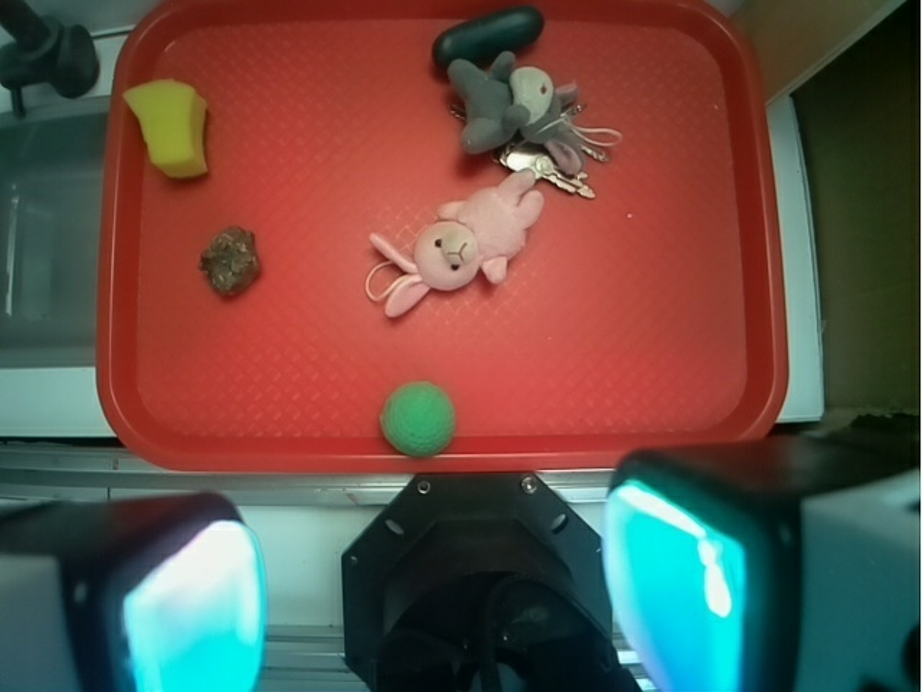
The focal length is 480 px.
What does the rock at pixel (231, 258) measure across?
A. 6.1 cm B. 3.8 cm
B
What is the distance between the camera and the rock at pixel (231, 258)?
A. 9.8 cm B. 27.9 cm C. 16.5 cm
B
